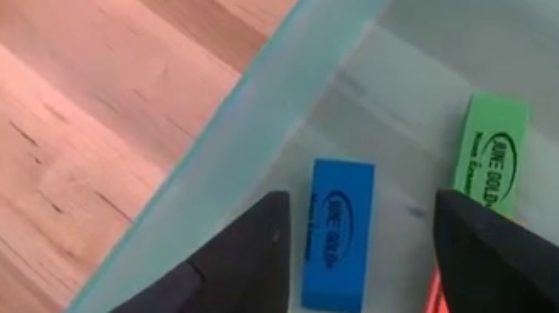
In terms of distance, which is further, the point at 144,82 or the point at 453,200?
the point at 144,82

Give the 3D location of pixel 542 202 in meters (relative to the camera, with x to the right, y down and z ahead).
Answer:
(0.089, 0.015, 0.181)

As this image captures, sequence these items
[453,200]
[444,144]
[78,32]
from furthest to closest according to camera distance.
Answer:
[78,32] → [444,144] → [453,200]

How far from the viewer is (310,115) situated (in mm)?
194

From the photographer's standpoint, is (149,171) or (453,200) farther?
(149,171)

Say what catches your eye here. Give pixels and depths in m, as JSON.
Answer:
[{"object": "blue eraser", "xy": [337, 236], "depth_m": 0.180}, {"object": "green eraser", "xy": [490, 154], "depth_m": 0.176}, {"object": "teal bin", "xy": [271, 159], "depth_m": 0.194}]

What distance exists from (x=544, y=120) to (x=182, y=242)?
132 mm

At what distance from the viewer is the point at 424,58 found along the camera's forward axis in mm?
190

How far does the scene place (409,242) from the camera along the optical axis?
0.186 metres

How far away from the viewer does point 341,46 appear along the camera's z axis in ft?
0.637

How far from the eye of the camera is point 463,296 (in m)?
0.090

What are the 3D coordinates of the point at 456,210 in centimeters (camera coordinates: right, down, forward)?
(3.1, 0.9, 9.4)

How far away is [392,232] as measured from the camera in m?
0.187

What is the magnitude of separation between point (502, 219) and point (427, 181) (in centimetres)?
9.8

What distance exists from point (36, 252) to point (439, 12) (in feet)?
0.548

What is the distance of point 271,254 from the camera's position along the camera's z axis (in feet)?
0.268

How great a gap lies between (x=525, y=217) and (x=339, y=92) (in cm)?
7.6

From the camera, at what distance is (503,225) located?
3.41 inches
